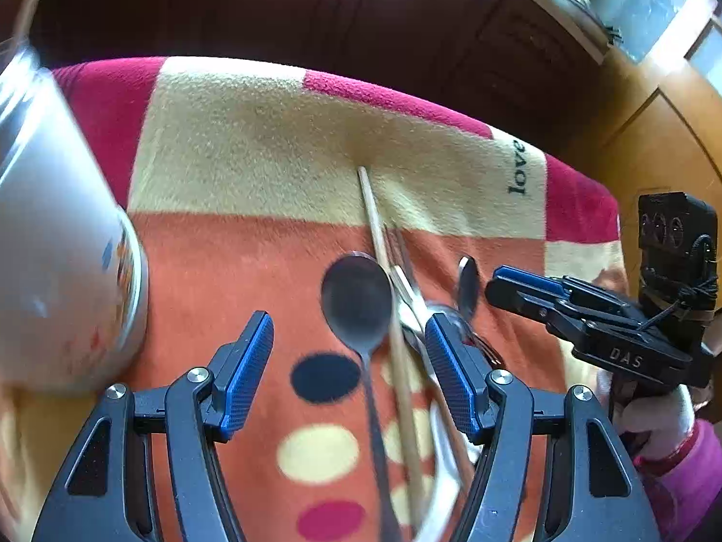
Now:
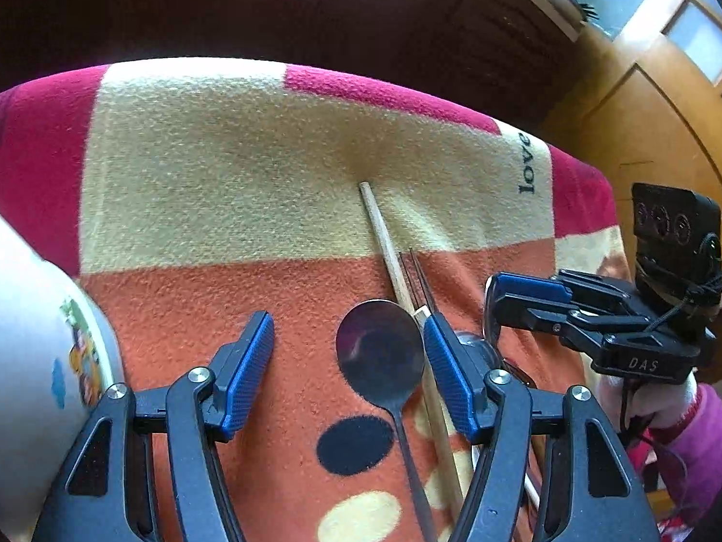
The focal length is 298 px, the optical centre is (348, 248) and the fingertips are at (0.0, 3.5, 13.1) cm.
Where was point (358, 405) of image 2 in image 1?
[332, 343]
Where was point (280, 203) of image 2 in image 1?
[291, 175]
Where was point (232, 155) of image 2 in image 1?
[258, 135]
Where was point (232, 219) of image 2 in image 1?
[252, 182]
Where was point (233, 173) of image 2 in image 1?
[257, 148]
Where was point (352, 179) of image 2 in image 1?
[351, 163]
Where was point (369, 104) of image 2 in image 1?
[370, 105]
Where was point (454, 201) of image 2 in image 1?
[440, 191]
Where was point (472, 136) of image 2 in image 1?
[462, 137]
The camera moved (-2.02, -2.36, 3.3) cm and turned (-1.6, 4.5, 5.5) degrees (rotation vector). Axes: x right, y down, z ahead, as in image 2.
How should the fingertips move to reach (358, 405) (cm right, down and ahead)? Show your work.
In image 1: (332, 343)
Lens distortion: too large to triangulate
Depth ≈ 12.1 cm
Right of the camera ≈ 0.5 cm
Down from the camera ≈ 7.1 cm
From the fingertips = (right, down, depth) - fingertips = (0.5, 7.1, 12.1) - (0.0, 3.5, 13.1) = (0.5, 3.6, -1.0) cm
Between the fingers? no
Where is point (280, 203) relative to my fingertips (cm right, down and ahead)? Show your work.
In image 1: (291, 175)
Lens distortion: small
Without the rotation = (291, 175) rotated by (1.6, -4.5, -5.5) degrees = (258, 172)
Parallax in y = 172 - 203 = -31 px
Pixels from centre = 172 - 248 = -76 px
Depth = (focal length · move down - pixels from centre · move ahead) / parallax = (298 · (-2.36) - (-76) · 3.3) / (-31) = (-703.28 - (-250.8)) / (-31) = -452.48 / (-31) = 14.6 cm
Right of the camera = (x - centre x) · depth / focal length = (280 - 348) · 14.6 / 298 = -3.3 cm
Down from the camera = (y - centre y) · depth / focal length = (203 - 248) · 14.6 / 298 = -2.2 cm
From the fingertips = (right, down, depth) - fingertips = (-3.3, -2.2, 14.6) - (0.0, 3.5, 13.1) = (-3.3, -5.7, 1.5) cm
Between the fingers? no
